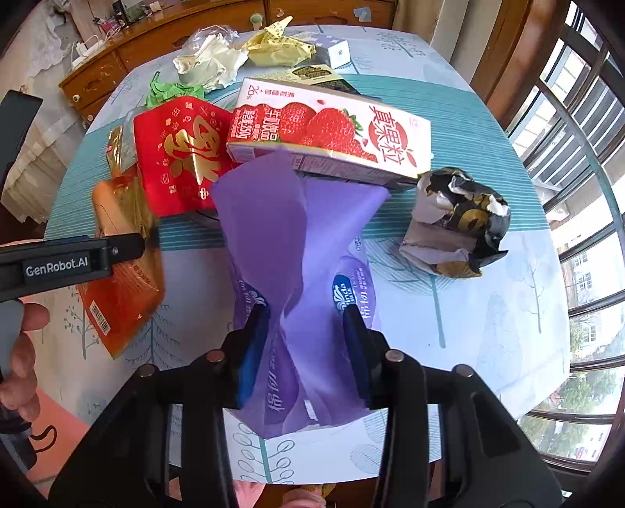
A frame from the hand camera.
Is point (377, 249) more distant from the camera than 300 mm?
a: Yes b: No
b
Does point (415, 338) fall at a range of less than 200 mm from the camera?
a: No b: Yes
b
So how far away from us is point (409, 273) in this picture?
a: 154 mm b: 397 mm c: 247 mm d: 96 mm
a
What's the distance from my viewpoint to point (167, 332)?
a: 69 mm b: 143 mm
b
What is the depth value of point (457, 173)?
a: 28 mm b: 128 mm c: 60 mm
b
I want to know how far point (220, 263) is from the camera.
a: 161 mm b: 314 mm
a
From where this photo was taken, how far away is point (398, 265)?
a: 73 mm b: 157 mm
b
